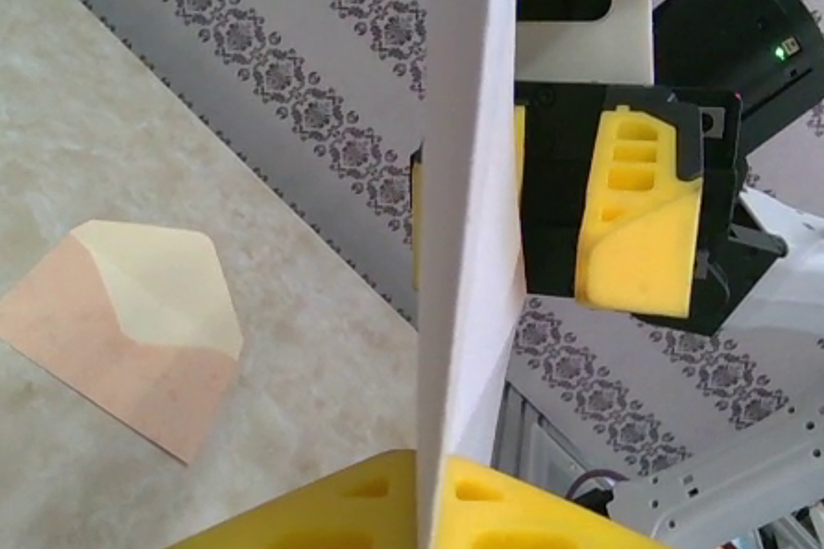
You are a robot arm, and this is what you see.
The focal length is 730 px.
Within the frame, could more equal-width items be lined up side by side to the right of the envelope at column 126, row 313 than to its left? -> yes
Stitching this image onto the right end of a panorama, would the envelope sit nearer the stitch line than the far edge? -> yes
